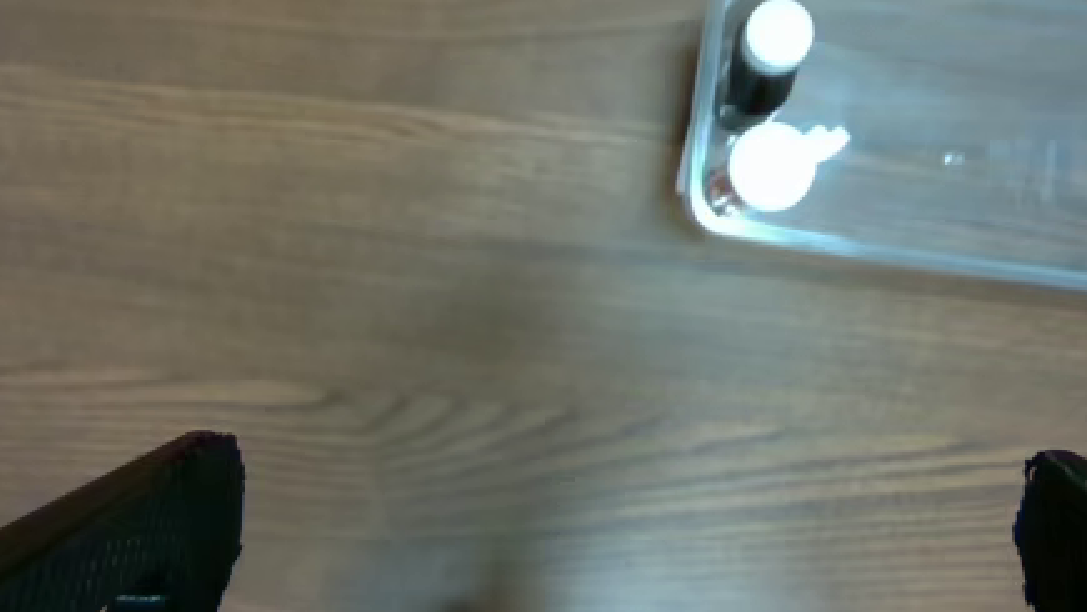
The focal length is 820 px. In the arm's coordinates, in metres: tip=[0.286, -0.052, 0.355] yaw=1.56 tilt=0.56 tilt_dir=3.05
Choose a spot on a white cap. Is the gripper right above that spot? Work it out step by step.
White cap: at (778, 36)
Where the gripper would land: (593, 317)
Gap right in the image ~ 0.080 m
Gap up in the image ~ 0.128 m
Image right, in the arm's axes = (cos(yaw), sin(yaw)) = (cos(1.56), sin(1.56)) = (0.011, 1.000)
Image up, in the arm's axes = (-sin(yaw), cos(yaw)) = (-1.000, 0.011)
Move = gap right * image right + gap up * image up = 0.080 * (0.011, 1.000) + 0.128 * (-1.000, 0.011) = (-0.127, 0.081) m
Target = tip + move = (0.286, -0.052) + (-0.127, 0.081) = (0.159, 0.029) m
Distance to move = sqrt((-0.127)**2 + 0.081**2) = 0.151 m
Lined up (within 0.02 m)? 0.151 >= 0.02, so no
